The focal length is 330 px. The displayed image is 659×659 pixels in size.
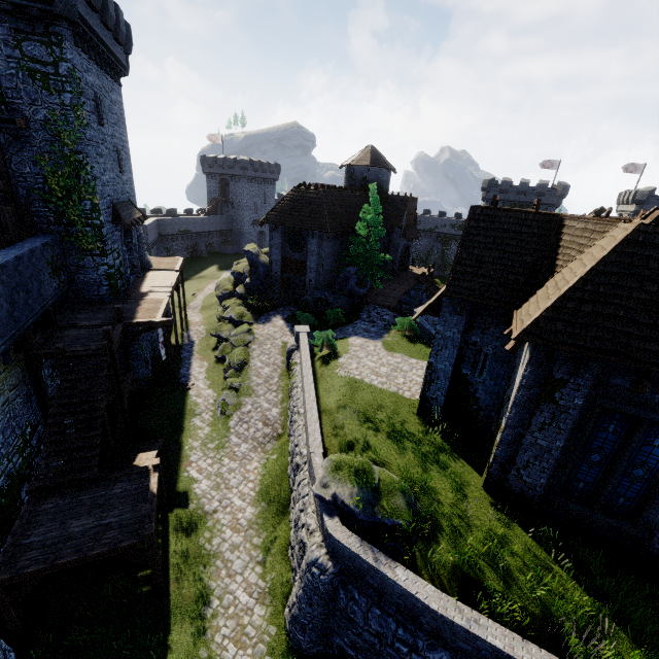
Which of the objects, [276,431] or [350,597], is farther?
[276,431]

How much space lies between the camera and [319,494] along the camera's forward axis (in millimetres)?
10508

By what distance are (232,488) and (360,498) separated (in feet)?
28.1

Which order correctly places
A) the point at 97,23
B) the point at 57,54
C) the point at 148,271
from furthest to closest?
1. the point at 148,271
2. the point at 97,23
3. the point at 57,54

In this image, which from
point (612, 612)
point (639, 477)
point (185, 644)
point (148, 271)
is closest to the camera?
point (612, 612)

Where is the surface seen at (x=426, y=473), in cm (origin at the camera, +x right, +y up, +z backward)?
(357, -527, -1208)

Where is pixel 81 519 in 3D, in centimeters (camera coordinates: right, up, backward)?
(-820, -629, -1091)

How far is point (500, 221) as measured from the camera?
12469mm

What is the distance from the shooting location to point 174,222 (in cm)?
5450

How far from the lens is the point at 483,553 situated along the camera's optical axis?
9.52 metres

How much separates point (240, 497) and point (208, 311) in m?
23.6

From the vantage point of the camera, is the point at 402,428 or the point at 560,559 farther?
the point at 402,428

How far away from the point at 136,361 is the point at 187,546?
486 inches

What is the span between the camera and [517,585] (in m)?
8.81

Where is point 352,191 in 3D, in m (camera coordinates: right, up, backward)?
(2.41, 14.40, -34.25)

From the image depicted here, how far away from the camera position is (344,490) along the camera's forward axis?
410 inches

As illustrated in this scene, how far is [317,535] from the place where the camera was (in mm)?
10539

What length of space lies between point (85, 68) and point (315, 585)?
85.8 feet

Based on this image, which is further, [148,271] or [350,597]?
[148,271]

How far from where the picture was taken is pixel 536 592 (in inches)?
342

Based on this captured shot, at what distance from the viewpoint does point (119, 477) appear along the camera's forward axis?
12531mm

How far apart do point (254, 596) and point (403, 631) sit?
6.10 meters

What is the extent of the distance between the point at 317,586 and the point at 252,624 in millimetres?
3788
